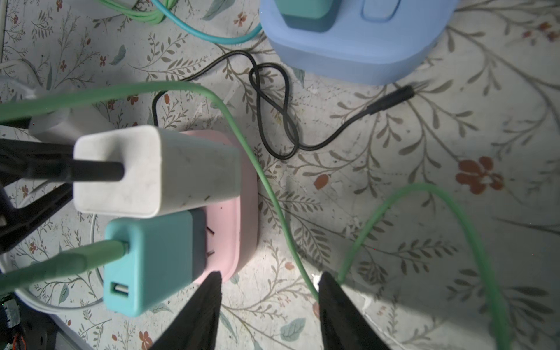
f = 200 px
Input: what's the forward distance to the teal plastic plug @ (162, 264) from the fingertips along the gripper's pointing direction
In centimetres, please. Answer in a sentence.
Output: The forward distance from the fingertips along the gripper's axis to the teal plastic plug @ (162, 264) is 0.5 centimeters.
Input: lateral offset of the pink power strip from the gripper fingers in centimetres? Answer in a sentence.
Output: The lateral offset of the pink power strip from the gripper fingertips is 2.2 centimeters left.
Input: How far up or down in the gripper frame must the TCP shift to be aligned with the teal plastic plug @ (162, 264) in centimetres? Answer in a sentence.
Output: Looking through the wrist camera, the vertical separation between the gripper's forward line and the teal plastic plug @ (162, 264) is 0.6 centimeters up.
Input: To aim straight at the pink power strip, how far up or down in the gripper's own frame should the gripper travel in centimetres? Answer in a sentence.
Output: Viewed through the wrist-mounted camera, the pink power strip is displaced vertically from the gripper's boresight by 0.9 centimeters up.
